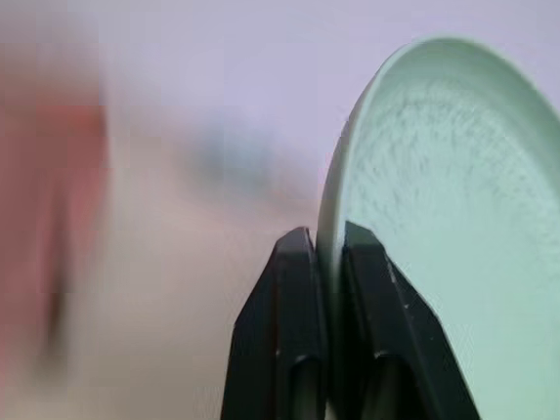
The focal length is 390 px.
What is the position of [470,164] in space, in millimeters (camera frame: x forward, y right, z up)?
(158, 79, 19)

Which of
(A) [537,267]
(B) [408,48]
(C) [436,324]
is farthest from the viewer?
(A) [537,267]

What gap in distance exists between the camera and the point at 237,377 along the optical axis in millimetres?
60

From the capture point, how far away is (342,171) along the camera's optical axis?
87 mm

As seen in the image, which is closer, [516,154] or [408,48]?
[408,48]

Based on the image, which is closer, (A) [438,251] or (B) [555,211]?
(A) [438,251]

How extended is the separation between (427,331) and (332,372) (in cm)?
1.9

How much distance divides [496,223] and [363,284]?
123mm

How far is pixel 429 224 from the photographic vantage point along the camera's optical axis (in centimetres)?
13.9

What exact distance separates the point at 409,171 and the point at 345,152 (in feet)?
0.187

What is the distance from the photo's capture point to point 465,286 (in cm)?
14.3

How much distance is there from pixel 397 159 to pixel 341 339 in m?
0.083

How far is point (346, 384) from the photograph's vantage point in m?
0.068

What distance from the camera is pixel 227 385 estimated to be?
0.060m

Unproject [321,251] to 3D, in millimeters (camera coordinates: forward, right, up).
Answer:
(82, 9, -9)

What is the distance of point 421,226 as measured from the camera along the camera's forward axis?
0.136 metres

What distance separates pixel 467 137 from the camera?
0.519 feet

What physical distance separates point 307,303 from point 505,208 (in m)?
0.141

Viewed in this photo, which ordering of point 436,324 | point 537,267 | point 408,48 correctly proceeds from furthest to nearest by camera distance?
point 537,267 > point 408,48 > point 436,324

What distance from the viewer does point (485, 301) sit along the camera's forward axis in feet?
0.485

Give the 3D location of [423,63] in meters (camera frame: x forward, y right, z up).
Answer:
(0.139, 0.052, 0.053)

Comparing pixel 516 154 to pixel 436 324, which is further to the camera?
pixel 516 154

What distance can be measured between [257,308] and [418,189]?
0.305 feet
